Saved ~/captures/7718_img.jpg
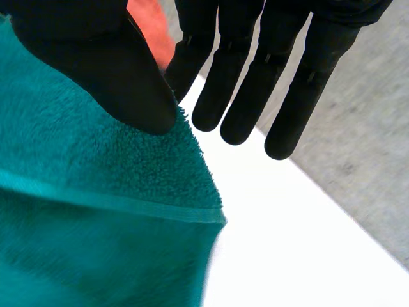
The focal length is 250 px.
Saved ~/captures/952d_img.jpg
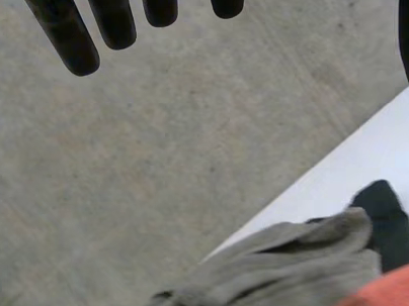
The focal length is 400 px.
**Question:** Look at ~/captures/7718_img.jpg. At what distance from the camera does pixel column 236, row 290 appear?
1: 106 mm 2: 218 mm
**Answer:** 2

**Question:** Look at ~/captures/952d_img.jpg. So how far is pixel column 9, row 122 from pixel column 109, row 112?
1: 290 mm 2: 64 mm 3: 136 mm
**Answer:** 3

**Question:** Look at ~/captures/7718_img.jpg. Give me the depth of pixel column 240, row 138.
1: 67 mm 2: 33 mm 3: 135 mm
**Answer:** 3

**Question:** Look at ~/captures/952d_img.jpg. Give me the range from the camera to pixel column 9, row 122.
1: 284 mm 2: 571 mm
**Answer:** 2

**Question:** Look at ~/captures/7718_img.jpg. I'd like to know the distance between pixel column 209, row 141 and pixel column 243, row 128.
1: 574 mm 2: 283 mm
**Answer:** 2

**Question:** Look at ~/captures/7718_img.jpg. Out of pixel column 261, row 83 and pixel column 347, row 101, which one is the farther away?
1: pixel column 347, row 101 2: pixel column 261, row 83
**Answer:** 1

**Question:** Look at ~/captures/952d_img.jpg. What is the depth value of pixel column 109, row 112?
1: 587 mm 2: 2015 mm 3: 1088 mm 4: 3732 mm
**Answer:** 1

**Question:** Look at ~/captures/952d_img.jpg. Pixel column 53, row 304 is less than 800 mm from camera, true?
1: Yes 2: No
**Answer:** 1

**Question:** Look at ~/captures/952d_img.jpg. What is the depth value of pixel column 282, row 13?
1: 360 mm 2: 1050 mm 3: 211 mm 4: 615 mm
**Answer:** 4

